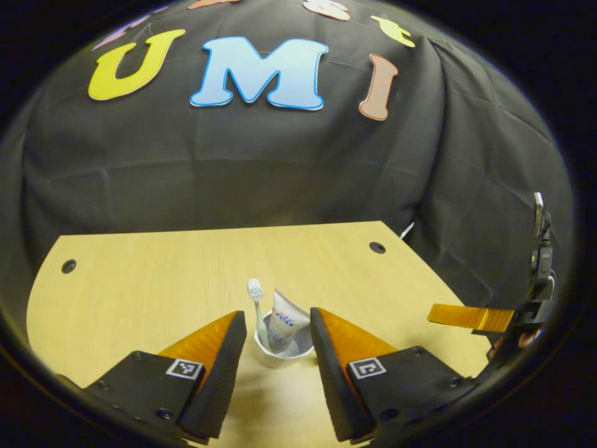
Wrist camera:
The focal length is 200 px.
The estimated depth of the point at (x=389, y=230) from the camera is 28.3 inches.
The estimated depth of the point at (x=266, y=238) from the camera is 21.4 inches.
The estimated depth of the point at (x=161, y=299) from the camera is 11.6 inches.
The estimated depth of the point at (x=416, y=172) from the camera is 30.4 inches.
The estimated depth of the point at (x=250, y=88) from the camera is 17.9 inches.
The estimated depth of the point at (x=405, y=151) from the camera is 27.8 inches.
